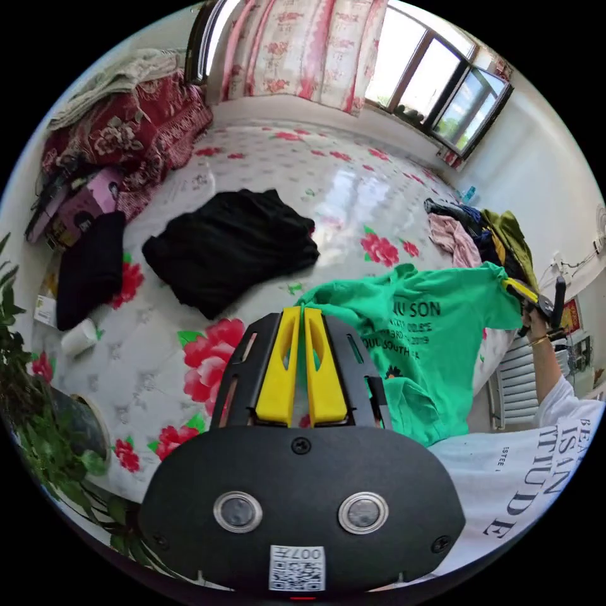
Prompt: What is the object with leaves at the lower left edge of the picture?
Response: It is a green leafy potted plant.

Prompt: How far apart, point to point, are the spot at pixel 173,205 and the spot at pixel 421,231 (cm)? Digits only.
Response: 107.9

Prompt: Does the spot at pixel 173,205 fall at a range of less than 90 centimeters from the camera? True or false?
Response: True.

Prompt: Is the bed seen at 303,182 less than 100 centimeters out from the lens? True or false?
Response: True.

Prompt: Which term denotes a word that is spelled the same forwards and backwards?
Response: A palindrome.

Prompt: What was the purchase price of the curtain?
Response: The photo cannot show that.

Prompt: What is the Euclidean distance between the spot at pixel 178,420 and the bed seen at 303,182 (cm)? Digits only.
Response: 89.9

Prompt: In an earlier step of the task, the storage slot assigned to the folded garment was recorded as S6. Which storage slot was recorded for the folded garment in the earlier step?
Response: The storage slot recorded for the folded garment was S6.

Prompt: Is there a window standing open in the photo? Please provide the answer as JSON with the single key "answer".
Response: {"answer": "yes"}

